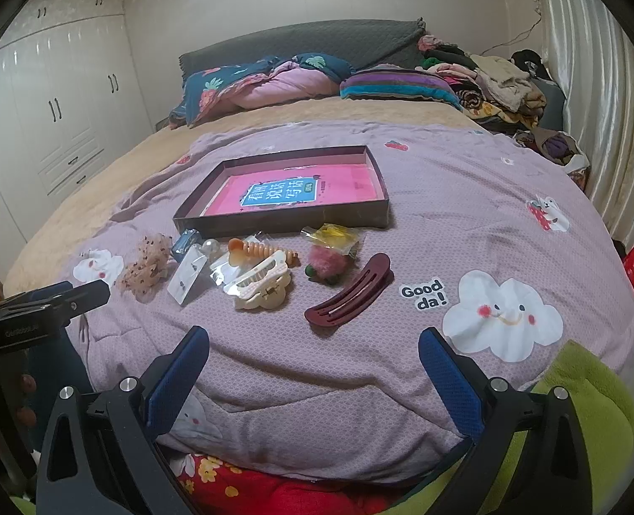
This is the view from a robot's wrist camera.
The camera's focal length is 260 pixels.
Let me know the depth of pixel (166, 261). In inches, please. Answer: 11.8 in
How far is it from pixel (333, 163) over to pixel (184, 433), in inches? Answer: 20.1 in
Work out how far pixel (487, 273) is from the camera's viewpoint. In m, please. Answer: 0.244 m
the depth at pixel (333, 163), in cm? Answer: 49.1 cm
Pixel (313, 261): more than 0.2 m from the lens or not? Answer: yes
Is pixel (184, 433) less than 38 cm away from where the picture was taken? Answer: yes
